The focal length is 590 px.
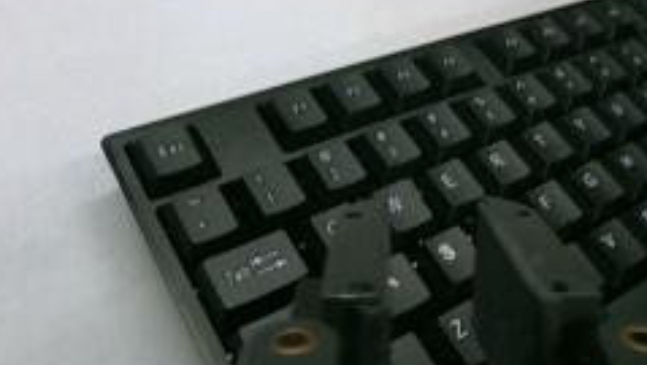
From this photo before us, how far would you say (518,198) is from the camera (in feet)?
0.548

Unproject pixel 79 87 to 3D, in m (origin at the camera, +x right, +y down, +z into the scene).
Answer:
(-0.076, -0.030, 0.196)

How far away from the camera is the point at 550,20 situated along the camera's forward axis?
0.706 ft

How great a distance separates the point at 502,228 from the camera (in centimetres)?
8.9

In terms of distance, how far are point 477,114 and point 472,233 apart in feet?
0.137

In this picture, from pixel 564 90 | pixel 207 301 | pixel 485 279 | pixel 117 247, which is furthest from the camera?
pixel 564 90

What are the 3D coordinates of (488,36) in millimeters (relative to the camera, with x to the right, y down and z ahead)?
(59, -52, 205)

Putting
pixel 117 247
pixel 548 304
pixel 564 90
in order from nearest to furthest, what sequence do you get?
pixel 548 304, pixel 117 247, pixel 564 90

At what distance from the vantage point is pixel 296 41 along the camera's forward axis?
0.224m

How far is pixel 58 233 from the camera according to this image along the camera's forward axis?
0.163 meters

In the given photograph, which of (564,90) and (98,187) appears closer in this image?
(98,187)

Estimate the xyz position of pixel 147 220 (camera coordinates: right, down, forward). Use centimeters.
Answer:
(-4.2, 0.9, 14.8)

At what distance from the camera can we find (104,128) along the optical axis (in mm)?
187

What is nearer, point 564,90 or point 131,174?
point 131,174

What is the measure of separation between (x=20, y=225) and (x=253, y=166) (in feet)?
0.207

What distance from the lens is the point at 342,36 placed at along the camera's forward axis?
0.230 metres

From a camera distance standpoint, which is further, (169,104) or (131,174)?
(169,104)

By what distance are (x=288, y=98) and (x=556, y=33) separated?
107mm

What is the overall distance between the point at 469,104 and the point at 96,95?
11.8cm

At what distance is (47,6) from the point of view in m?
0.217

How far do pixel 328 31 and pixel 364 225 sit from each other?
5.91 inches

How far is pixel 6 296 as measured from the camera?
0.494 feet

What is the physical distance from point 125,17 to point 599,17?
179 mm
